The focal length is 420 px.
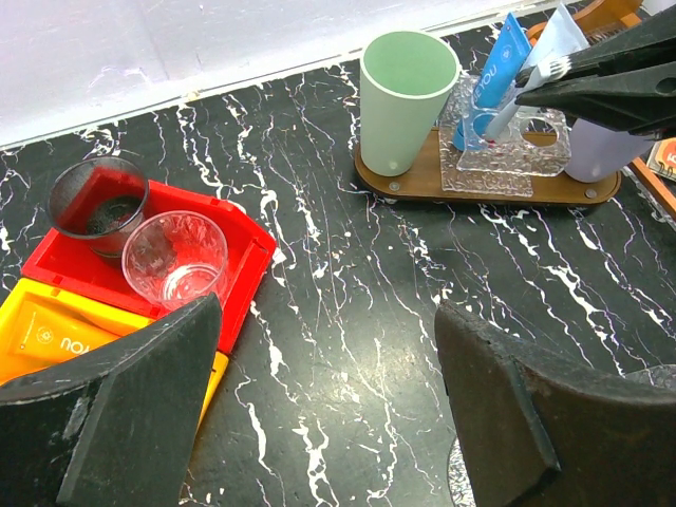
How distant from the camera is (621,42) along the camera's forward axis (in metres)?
0.230

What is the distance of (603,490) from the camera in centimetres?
6.1

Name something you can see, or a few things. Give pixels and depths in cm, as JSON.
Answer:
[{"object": "brown wooden tray", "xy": [407, 181], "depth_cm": 45.8}]

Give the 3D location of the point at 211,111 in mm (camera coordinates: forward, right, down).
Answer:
(529, -152, -186)

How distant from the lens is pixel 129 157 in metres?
0.494

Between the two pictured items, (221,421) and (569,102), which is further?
(221,421)

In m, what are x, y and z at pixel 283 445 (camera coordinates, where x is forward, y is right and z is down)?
(0.365, -0.041, 0.167)

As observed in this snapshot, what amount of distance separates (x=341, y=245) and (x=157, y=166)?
24.0cm

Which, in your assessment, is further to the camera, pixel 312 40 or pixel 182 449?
pixel 312 40

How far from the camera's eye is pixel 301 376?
390mm

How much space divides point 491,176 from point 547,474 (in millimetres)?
430

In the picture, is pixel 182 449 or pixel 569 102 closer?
pixel 182 449

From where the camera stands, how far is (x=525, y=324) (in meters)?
0.419

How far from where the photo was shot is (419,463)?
14.24 inches

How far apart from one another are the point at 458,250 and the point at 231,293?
246mm

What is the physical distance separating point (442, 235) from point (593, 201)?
0.559ft

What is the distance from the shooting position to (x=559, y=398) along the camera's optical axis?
0.068 m

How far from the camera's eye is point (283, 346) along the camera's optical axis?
1.319 ft
